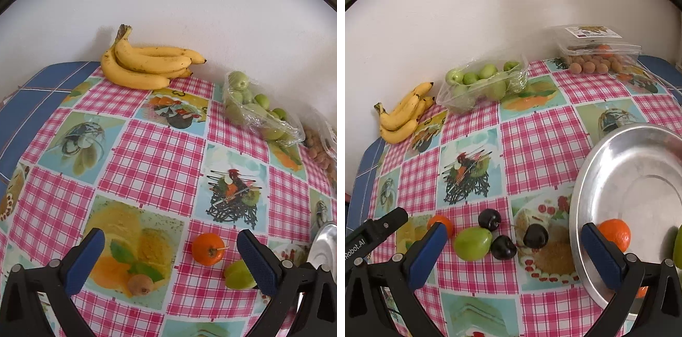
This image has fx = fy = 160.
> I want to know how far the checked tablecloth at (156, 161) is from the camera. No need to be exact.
8in
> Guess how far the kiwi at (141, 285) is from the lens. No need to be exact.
5in
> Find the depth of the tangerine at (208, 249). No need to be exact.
6in
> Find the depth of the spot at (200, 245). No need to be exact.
6in
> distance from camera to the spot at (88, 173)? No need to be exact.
8in
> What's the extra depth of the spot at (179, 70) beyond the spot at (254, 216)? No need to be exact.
3in
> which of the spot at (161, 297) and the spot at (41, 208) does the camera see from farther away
the spot at (41, 208)
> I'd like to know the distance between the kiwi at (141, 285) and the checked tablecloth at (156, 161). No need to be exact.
6in
